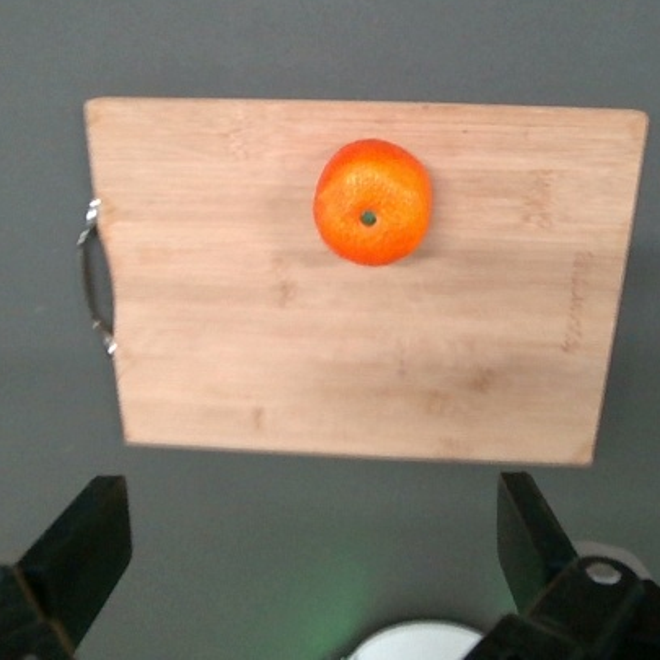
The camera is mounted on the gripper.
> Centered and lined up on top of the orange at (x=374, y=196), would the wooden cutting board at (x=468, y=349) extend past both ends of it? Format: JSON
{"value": "yes"}
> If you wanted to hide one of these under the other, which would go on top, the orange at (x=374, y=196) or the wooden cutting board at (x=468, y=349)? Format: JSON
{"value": "the wooden cutting board"}
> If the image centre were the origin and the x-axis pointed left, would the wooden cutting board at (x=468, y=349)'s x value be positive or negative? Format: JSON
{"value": "negative"}
